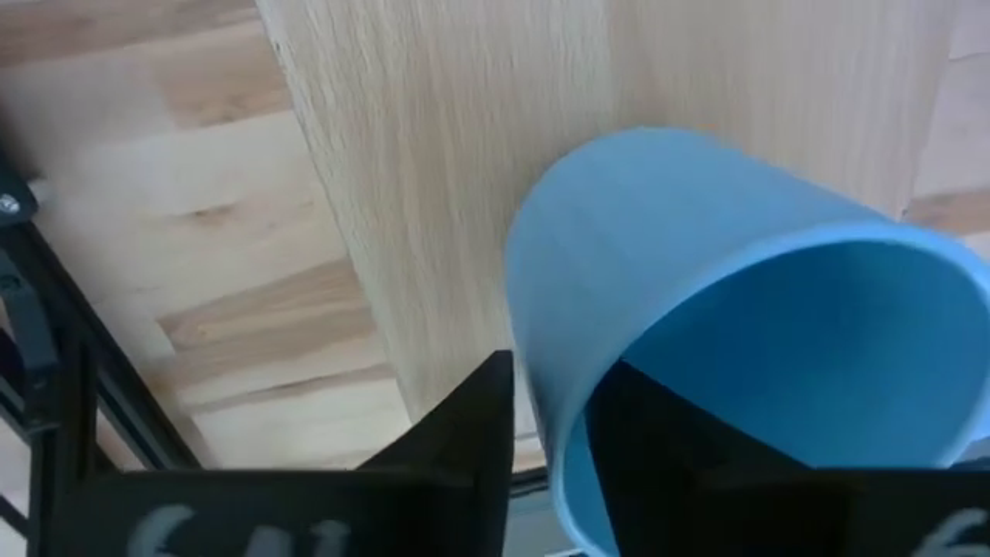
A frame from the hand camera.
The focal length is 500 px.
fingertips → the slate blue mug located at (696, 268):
0.04 metres
